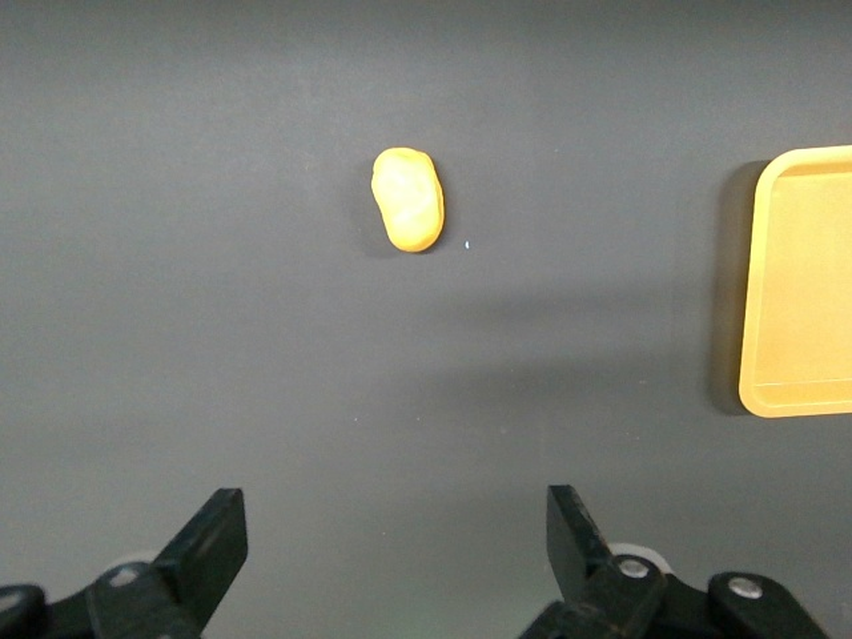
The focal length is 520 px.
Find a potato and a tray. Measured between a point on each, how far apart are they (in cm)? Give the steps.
Potato: at (408, 199), depth ≈ 46.3 cm
Tray: at (799, 280), depth ≈ 51.6 cm
Offset across the image ≈ 39.9 cm
Depth offset = 51.6 - 46.3 = 5.3 cm
Straight-line distance = sqrt(offset across the image^2 + depth offset^2) = sqrt(39.9^2 + 5.3^2) = 40.3 cm
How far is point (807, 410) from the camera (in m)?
0.529
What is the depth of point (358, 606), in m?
0.625
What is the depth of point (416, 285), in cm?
52.7
